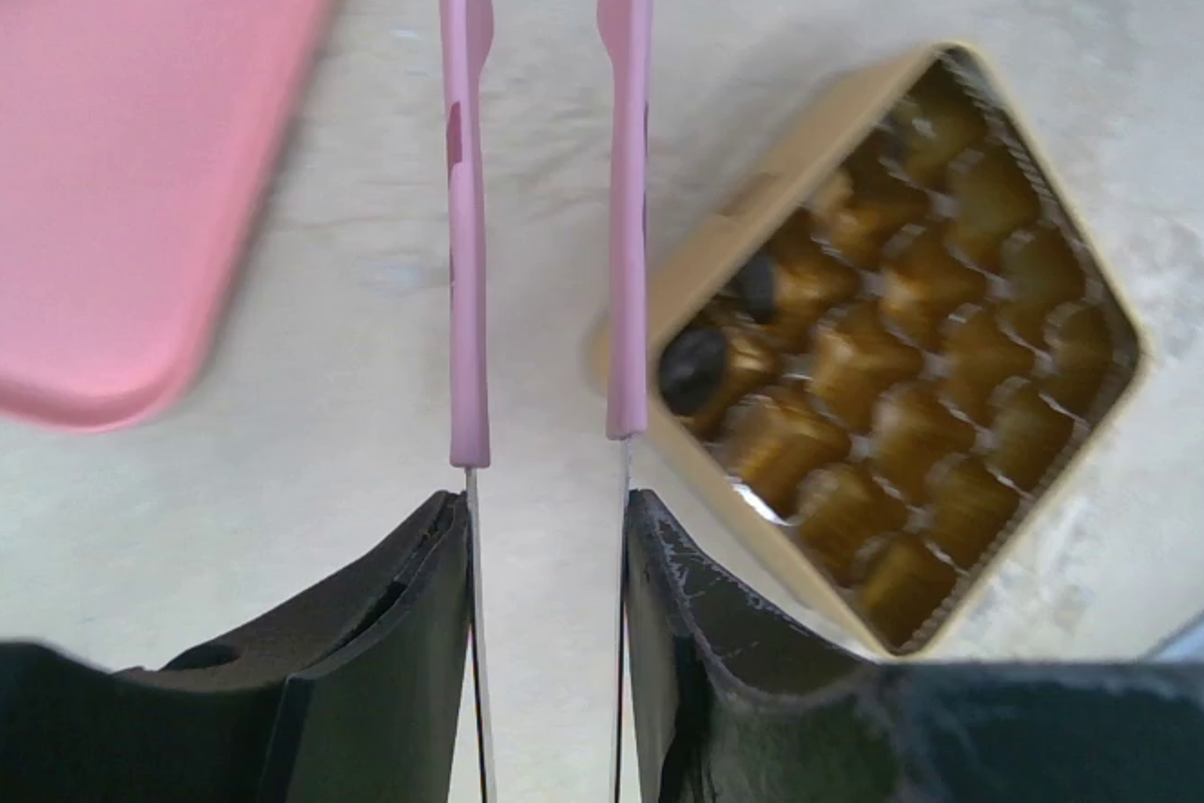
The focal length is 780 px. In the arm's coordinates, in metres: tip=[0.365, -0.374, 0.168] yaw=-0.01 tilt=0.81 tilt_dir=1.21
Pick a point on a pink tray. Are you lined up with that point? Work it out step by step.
Pink tray: pixel (51, 106)
Spot straight below the gripper: (428, 412)
Gap right in the image ≈ -0.114 m
Gap up in the image ≈ 0.099 m
Image right, in the arm's axes = (cos(yaw), sin(yaw)) = (cos(-0.01), sin(-0.01)) = (1.000, -0.010)
Image up, in the arm's axes = (-sin(yaw), cos(yaw)) = (0.010, 1.000)
Move = gap right × image right + gap up × image up = -0.114 × (1.000, -0.010) + 0.099 × (0.010, 1.000) = (-0.113, 0.100) m
Goal = tip + move = (0.365, -0.374) + (-0.113, 0.100) = (0.252, -0.274) m
Length of the move = √((-0.113)² + 0.100²) = 0.151 m
Lined up (within 0.02 m)? 0.151 ≥ 0.02, so no
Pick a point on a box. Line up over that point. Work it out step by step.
Box: pixel (896, 350)
Spot straight below the gripper: (428, 412)
Gap right in the image ≈ 0.171 m
Gap up in the image ≈ 0.024 m
Image right, in the arm's axes = (cos(yaw), sin(yaw)) = (cos(-0.01), sin(-0.01)) = (1.000, -0.010)
Image up, in the arm's axes = (-sin(yaw), cos(yaw)) = (0.010, 1.000)
Move = gap right × image right + gap up × image up = 0.171 × (1.000, -0.010) + 0.024 × (0.010, 1.000) = (0.171, 0.022) m
Goal = tip + move = (0.365, -0.374) + (0.171, 0.022) = (0.536, -0.352) m
Length of the move = √(0.171² + 0.022²) = 0.172 m
Lined up before moving (within 0.02 m)? 0.172 ≥ 0.02, so no
